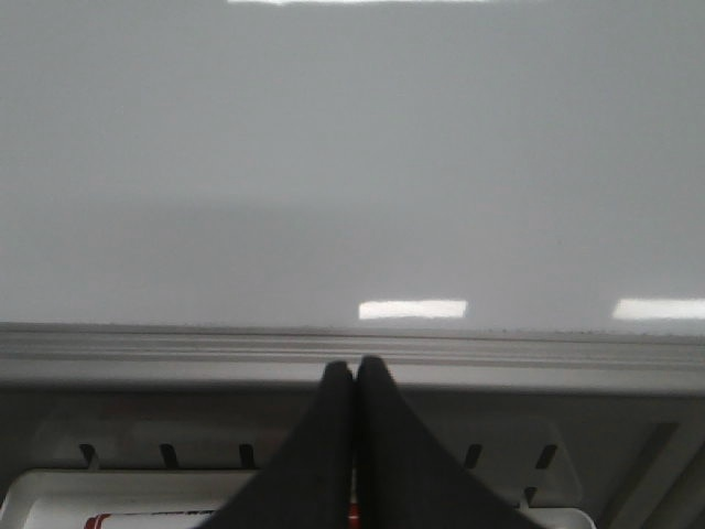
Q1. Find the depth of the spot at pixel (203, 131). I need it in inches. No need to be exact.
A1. ~8 in

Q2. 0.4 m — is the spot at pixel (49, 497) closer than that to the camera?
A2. yes

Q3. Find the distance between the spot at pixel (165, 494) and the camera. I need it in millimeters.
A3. ~285 mm

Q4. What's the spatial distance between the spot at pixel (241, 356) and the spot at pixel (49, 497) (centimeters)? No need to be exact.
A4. ~18 cm

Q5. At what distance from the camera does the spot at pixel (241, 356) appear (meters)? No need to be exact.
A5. ~0.19 m

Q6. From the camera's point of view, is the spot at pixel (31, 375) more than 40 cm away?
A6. no

